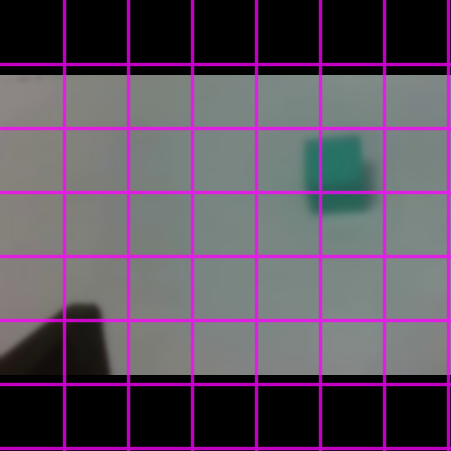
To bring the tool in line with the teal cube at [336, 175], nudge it right.
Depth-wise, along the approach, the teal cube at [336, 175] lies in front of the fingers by 26.3 cm.
